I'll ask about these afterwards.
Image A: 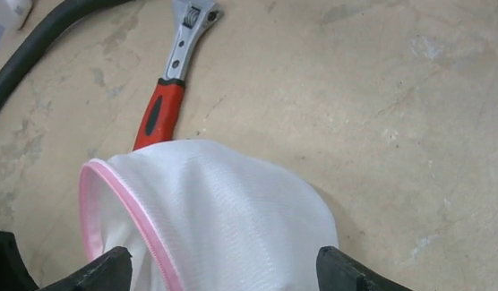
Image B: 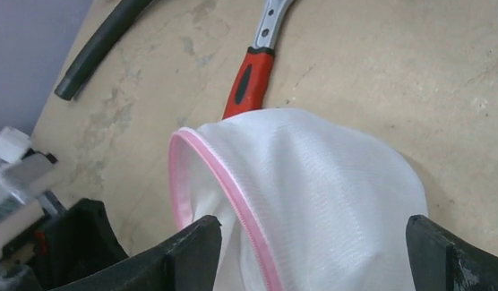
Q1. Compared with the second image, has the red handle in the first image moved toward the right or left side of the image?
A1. left

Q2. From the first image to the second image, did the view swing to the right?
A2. no

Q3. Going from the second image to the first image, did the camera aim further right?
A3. yes

